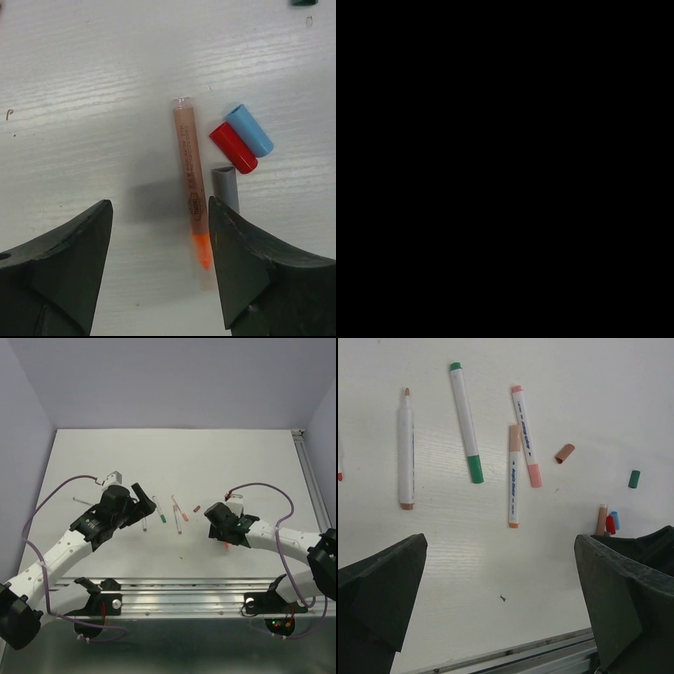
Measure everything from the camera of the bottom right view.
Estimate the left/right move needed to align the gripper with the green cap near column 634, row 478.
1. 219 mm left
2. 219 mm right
2.
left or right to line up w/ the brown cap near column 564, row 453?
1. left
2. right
2.
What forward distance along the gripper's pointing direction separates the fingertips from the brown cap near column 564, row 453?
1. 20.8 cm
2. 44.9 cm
1.
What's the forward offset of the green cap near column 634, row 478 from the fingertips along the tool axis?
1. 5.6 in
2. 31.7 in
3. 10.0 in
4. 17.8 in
3.
